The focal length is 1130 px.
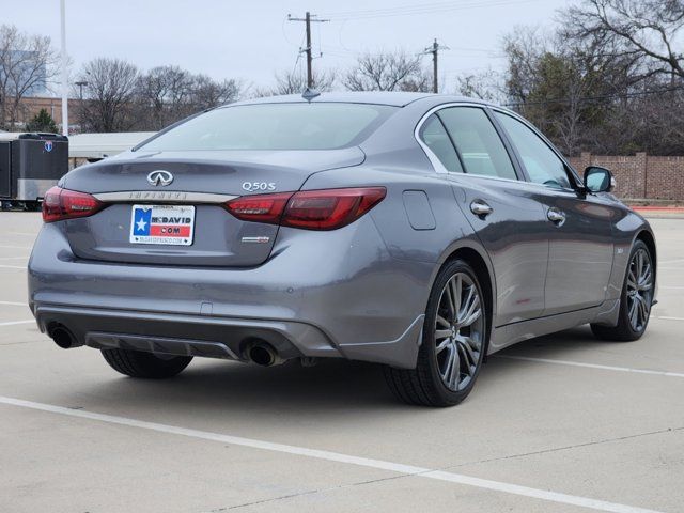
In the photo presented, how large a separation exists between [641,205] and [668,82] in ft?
47.7

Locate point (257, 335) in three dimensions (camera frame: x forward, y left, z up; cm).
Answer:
(495, 37, -34)

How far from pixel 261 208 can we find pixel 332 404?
1277 millimetres

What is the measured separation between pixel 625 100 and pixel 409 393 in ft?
187

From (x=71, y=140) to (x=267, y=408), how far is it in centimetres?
6636

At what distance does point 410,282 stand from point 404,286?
5 cm

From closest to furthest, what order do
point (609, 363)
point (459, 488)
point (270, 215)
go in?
point (459, 488), point (270, 215), point (609, 363)

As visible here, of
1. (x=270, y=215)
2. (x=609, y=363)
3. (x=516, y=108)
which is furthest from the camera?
(x=516, y=108)

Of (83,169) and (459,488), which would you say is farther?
(83,169)

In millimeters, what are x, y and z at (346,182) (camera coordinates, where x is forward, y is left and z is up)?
(5074, -22, 333)

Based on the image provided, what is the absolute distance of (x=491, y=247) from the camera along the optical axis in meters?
5.94

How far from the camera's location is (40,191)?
4006 centimetres

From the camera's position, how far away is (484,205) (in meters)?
5.95

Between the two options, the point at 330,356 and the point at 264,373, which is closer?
the point at 330,356

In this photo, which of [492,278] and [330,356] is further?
[492,278]

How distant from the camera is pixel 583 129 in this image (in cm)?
6228

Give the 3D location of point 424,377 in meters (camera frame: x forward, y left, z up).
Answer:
(5.46, -0.40, -0.59)

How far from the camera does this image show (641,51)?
56.5 metres

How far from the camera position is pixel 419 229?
17.5 ft

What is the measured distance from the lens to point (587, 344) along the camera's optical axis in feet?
26.2

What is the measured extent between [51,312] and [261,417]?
1121 millimetres

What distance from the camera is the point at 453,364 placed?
5.66 metres

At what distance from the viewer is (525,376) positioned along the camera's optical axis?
6656mm
